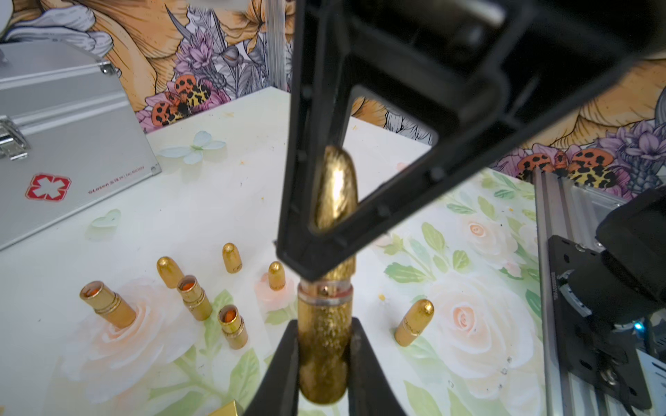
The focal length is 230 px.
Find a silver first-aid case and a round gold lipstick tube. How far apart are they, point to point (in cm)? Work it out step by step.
Silver first-aid case: at (75, 148), depth: about 30.4 cm
Round gold lipstick tube: at (109, 305), depth: about 21.9 cm
Gap across the image: about 20.0 cm
Depth gap = 30.4 - 21.9 = 8.5 cm
Distance = sqrt(gap across the image^2 + depth gap^2) = sqrt(20.0^2 + 8.5^2) = 21.7 cm
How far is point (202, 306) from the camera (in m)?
0.239
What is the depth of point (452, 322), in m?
0.273
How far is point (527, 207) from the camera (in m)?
0.429
